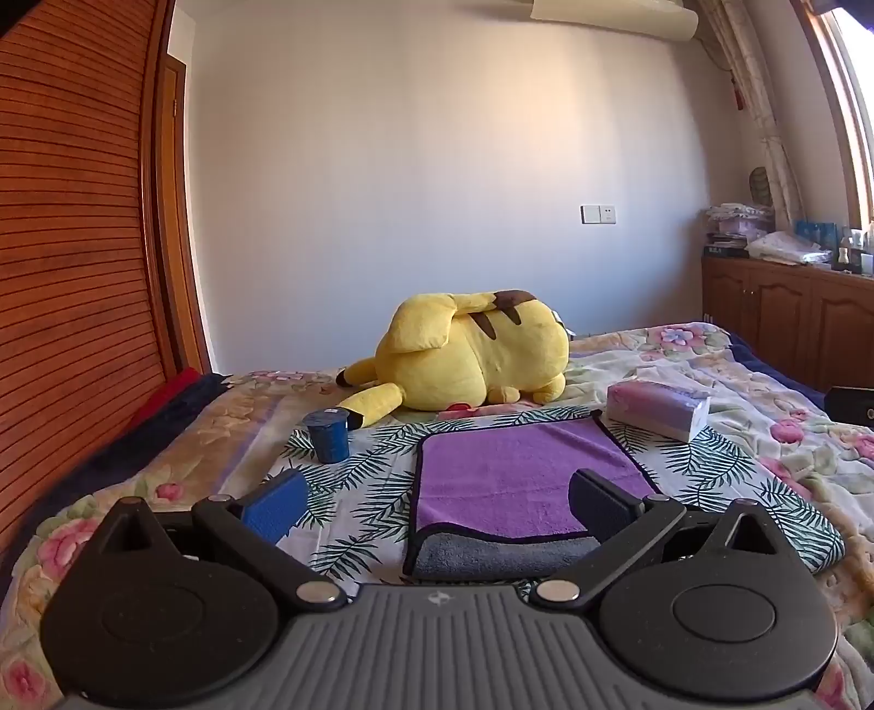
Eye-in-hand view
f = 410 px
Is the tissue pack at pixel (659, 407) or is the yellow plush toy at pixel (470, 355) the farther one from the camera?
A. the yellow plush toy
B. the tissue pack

A. the yellow plush toy

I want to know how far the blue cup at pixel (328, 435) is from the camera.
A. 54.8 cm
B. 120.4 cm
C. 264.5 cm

A. 54.8 cm

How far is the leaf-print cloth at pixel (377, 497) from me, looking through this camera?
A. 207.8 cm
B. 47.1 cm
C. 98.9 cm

B. 47.1 cm

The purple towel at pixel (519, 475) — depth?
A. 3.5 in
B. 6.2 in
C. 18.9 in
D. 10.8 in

C. 18.9 in

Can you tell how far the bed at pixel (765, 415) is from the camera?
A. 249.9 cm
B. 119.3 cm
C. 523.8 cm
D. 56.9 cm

D. 56.9 cm

